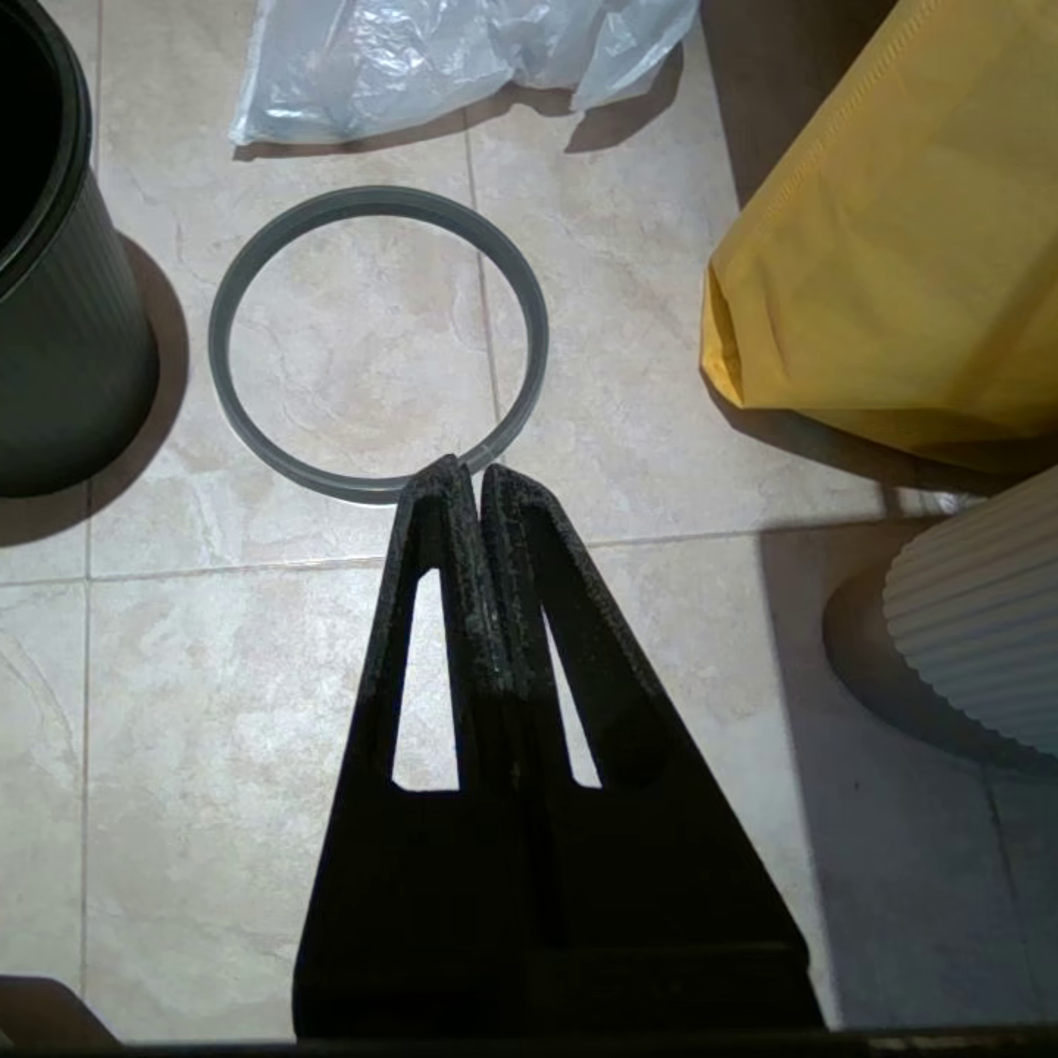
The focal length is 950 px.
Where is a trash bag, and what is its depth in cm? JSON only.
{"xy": [368, 68], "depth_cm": 72.3}
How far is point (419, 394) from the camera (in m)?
0.716
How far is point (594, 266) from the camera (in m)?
0.743
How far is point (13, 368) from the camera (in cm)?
51.3
